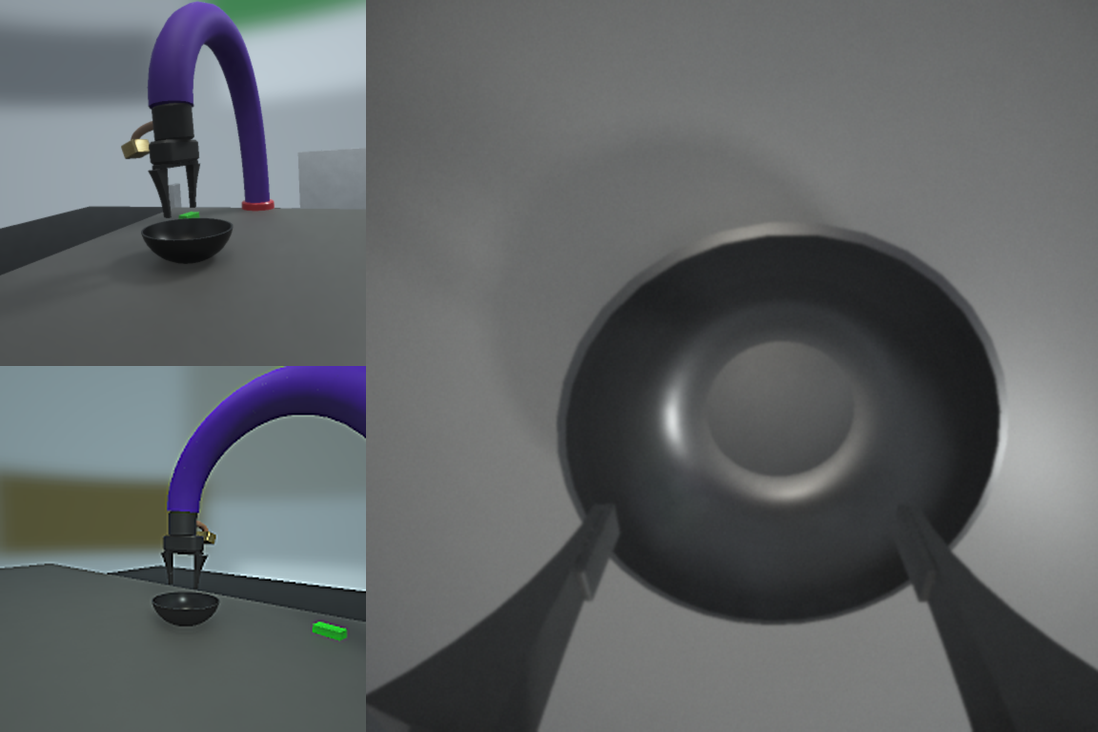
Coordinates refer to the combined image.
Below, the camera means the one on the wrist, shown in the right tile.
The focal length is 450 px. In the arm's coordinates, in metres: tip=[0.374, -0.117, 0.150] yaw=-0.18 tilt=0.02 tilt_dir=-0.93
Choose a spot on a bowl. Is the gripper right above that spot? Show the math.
Bowl: pixel (781, 419)
Where the gripper would land: (753, 409)
Gap right in the picture: about 0.011 m
Gap up in the picture: about -0.004 m
Picture right, in the arm's axes = (cos(yaw), sin(yaw)) = (cos(-0.18), sin(-0.18)) = (0.984, -0.179)
Picture up, in the arm's axes = (-sin(yaw), cos(yaw)) = (0.179, 0.984)
Move = gap right * picture right + gap up * picture up = 0.011 * (0.984, -0.179) + (-0.004) * (0.179, 0.984) = (0.010, -0.006) m
New position = tip + move = (0.374, -0.117) + (0.010, -0.006) = (0.384, -0.123) m
Length of the move = sqrt(0.010^2 + (-0.006)^2) = 0.012 m
Lined up (within 0.02 m)? 0.012 < 0.02, so yes
